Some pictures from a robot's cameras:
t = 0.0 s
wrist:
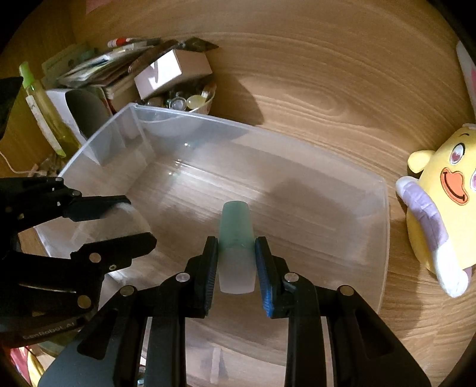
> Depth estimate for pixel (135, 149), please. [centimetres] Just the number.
19.1
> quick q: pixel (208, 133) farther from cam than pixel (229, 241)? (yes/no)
yes
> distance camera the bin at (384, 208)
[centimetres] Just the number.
9.5
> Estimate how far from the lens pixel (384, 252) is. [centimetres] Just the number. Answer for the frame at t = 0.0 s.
7.9
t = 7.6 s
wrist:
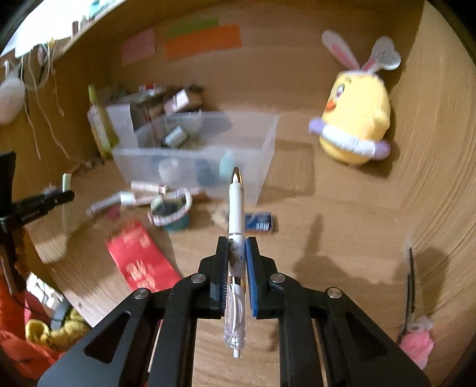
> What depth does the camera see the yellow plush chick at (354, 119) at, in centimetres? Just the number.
22.0
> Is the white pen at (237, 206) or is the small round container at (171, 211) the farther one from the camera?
small round container
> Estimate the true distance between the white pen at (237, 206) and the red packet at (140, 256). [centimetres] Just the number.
13.0
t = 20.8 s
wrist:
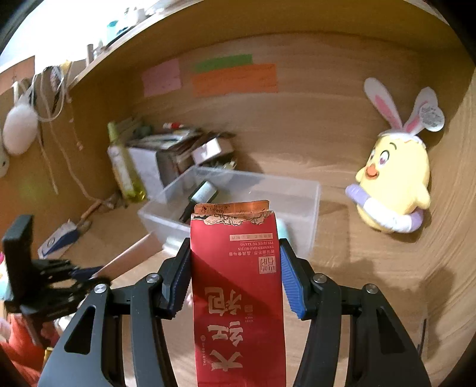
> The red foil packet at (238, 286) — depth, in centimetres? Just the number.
9.7
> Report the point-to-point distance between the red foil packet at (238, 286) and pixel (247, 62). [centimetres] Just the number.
39.9
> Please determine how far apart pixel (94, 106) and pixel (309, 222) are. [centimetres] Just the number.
62.5
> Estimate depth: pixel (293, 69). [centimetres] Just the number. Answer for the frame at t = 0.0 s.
16.9
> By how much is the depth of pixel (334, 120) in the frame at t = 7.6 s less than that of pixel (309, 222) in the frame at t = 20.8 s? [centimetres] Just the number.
6.6
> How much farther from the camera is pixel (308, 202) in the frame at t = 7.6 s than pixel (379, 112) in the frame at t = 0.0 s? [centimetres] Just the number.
8.5
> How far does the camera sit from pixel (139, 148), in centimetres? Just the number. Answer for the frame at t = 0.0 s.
19.6
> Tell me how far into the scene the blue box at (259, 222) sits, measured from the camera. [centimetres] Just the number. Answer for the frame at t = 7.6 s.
21.5
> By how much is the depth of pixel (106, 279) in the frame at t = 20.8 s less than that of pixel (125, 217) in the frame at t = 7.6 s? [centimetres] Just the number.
6.2
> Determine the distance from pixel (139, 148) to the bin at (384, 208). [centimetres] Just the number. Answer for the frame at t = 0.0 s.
25.0
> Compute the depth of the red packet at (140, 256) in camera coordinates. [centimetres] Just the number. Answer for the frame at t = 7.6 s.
17.8
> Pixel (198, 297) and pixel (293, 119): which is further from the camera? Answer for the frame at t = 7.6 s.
pixel (293, 119)
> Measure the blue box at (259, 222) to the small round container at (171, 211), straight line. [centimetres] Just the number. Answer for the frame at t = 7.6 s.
10.6
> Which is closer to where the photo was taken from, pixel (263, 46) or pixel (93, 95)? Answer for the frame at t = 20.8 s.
pixel (263, 46)
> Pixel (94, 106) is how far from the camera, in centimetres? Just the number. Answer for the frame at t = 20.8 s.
36.2
